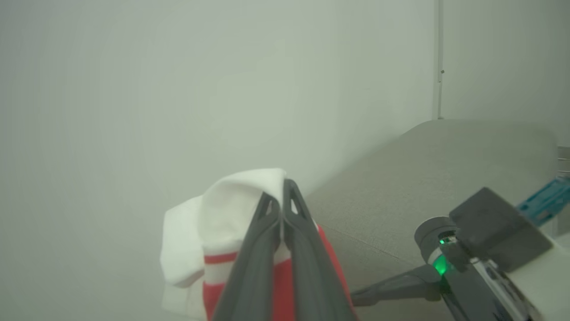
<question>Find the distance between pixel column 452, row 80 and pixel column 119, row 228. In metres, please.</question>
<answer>1.756 m.</answer>
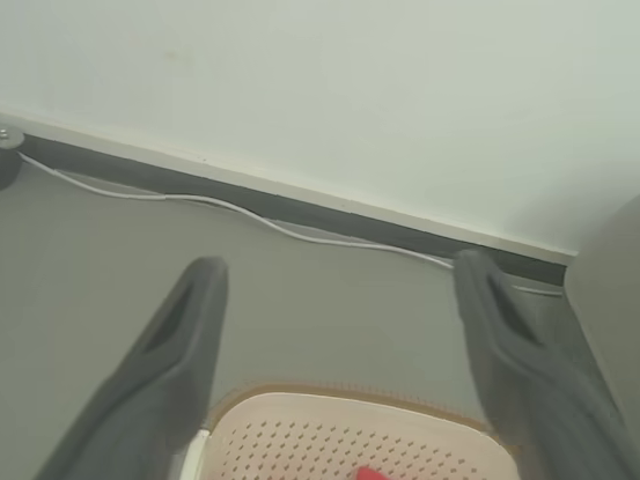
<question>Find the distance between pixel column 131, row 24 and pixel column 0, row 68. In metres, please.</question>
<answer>0.193 m.</answer>
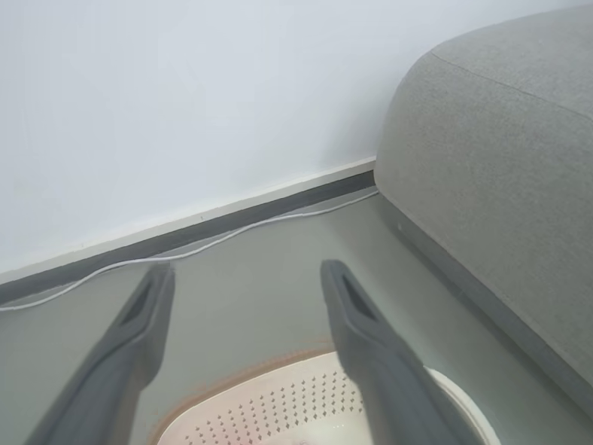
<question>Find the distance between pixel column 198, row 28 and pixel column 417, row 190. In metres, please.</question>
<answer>0.399 m.</answer>
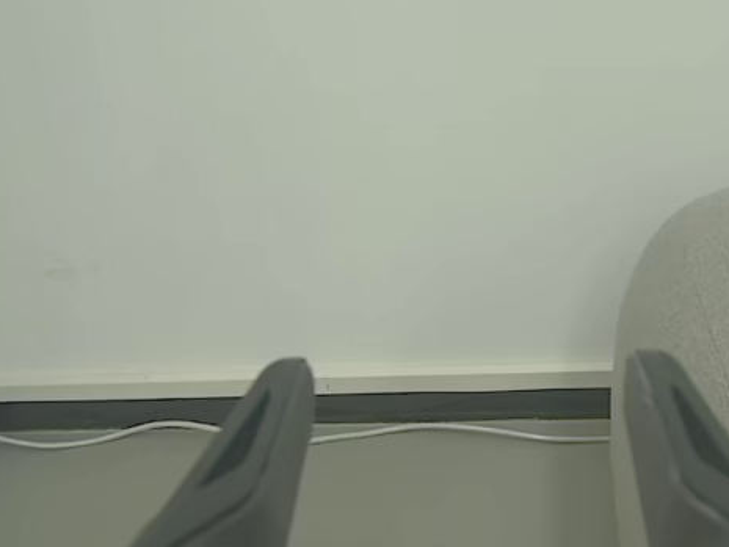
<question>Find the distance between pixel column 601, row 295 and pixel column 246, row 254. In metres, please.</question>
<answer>0.367 m.</answer>
